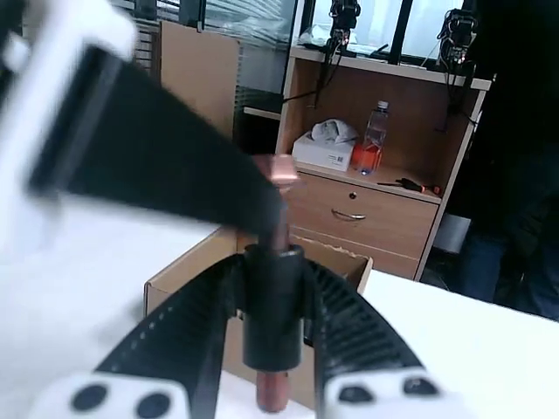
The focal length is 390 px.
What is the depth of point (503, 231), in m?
1.21
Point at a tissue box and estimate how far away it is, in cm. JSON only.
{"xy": [323, 153], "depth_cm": 123.5}
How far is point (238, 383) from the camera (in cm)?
28.4
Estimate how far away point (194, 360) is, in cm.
8.5
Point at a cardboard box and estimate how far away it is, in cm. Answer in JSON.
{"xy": [354, 266], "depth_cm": 39.2}
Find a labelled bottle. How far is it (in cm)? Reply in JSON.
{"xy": [368, 150], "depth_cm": 122.7}
